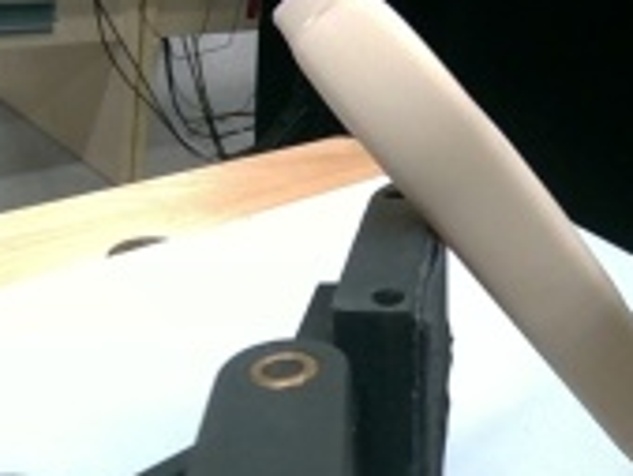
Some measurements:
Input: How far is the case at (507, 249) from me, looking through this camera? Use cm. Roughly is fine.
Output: around 9 cm
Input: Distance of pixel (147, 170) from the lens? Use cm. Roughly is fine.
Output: around 185 cm
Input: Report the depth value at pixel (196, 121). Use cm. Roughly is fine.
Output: around 188 cm
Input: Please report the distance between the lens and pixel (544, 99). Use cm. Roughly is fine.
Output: around 145 cm
